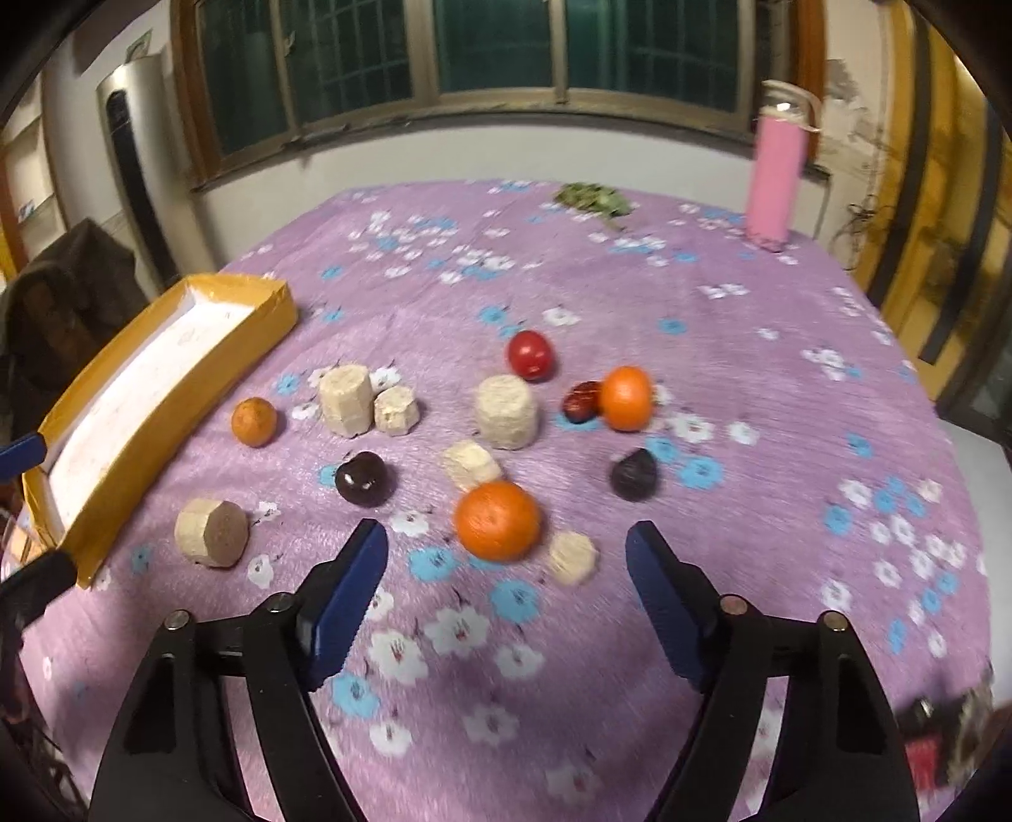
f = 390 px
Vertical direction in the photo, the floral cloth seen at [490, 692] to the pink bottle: up.
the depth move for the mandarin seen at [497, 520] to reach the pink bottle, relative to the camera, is farther
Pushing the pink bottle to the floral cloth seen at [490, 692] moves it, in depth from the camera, closer
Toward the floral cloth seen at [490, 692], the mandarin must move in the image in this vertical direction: down.
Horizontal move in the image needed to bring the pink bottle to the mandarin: left.
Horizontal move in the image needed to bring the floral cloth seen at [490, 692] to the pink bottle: right.
